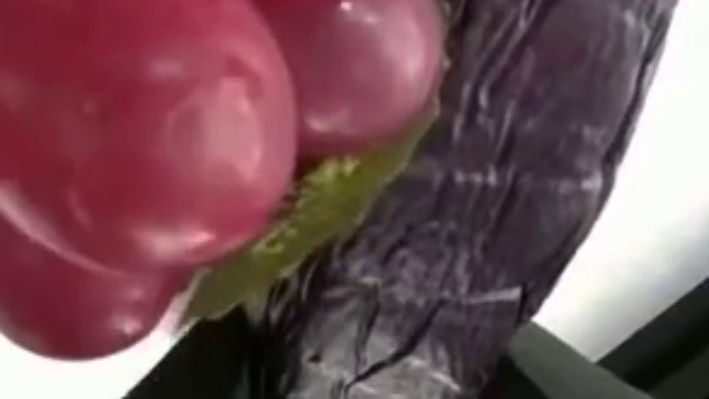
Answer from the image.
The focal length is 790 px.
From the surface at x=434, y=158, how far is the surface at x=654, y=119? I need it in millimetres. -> 73 millimetres
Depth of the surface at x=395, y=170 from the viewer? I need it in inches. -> 2.7 inches
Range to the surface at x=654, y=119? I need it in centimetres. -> 12.9 centimetres
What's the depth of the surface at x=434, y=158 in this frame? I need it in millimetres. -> 70 millimetres
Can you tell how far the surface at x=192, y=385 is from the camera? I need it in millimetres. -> 76 millimetres
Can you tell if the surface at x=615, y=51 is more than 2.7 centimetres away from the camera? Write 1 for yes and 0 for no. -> 1
